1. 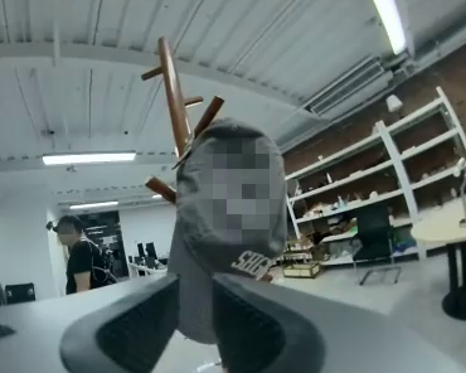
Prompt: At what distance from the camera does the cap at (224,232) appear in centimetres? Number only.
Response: 17

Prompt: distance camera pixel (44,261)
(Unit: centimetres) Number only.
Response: 245

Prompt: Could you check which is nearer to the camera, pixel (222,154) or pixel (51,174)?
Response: pixel (222,154)

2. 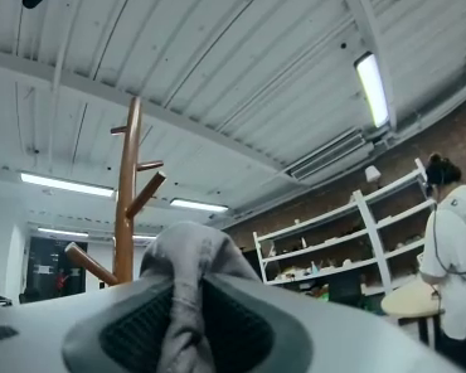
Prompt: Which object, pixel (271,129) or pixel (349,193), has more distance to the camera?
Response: pixel (349,193)

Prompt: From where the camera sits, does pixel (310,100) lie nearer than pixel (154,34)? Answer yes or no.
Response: no

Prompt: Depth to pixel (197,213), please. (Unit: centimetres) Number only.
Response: 446

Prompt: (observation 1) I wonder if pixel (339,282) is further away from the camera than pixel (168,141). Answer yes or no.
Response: no

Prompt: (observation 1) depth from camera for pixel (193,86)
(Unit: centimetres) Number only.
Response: 198

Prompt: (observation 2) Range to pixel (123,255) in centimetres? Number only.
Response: 25

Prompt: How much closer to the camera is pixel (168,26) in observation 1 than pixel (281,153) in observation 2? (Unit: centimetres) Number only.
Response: 177

